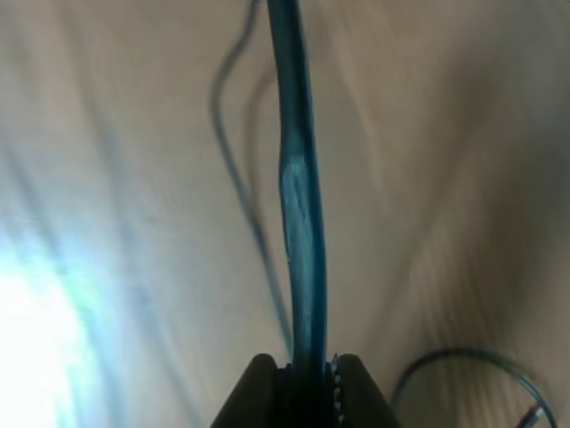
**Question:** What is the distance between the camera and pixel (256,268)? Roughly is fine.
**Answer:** The depth is 41 cm.

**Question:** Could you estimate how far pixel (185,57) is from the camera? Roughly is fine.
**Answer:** The camera is 40 cm from pixel (185,57).

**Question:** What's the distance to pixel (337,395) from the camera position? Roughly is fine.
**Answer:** Roughly 8 cm.

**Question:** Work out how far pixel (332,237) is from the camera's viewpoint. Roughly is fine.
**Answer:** The depth is 42 cm.

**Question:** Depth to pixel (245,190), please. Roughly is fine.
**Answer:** Pixel (245,190) sits about 41 cm away.

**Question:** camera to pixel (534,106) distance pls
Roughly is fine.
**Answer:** The depth is 45 cm.

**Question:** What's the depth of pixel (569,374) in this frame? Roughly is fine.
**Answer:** It's roughly 45 cm from the lens.

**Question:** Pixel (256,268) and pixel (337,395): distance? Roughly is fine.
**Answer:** I get 33 cm.

